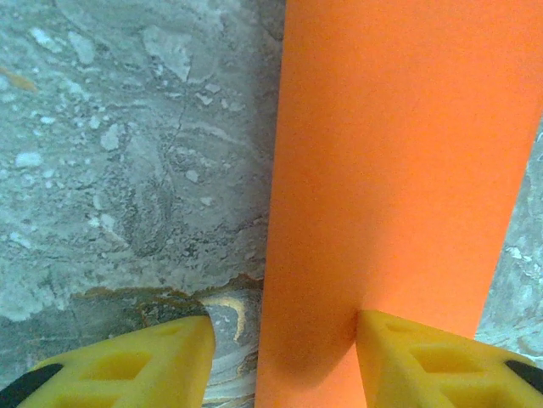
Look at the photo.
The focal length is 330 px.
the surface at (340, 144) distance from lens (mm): 79
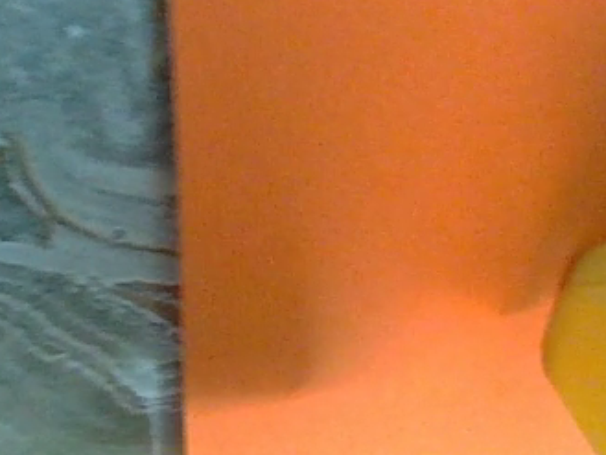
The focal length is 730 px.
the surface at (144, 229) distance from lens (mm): 81
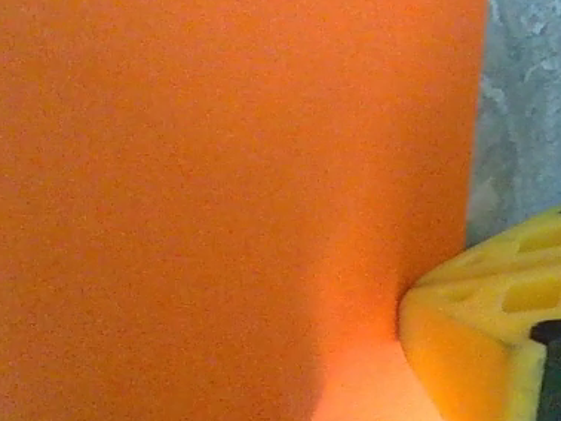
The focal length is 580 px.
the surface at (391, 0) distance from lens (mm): 85
